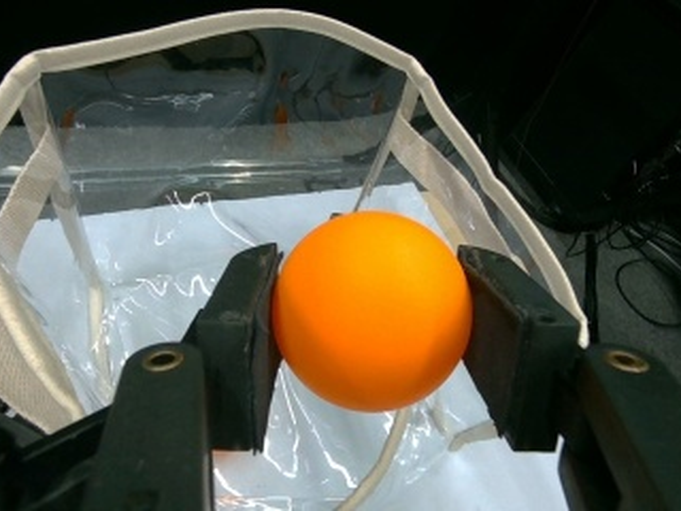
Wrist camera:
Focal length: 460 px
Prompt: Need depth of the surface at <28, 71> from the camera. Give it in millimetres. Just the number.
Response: 195

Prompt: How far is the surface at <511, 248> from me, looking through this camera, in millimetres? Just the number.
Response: 257

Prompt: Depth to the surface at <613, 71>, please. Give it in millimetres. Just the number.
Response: 1271

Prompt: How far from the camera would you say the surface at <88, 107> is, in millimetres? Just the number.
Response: 251

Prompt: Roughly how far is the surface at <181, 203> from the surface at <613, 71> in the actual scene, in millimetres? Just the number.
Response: 1328

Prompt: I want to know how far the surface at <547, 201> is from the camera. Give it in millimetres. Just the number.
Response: 1609

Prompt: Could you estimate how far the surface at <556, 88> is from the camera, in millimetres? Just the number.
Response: 1390

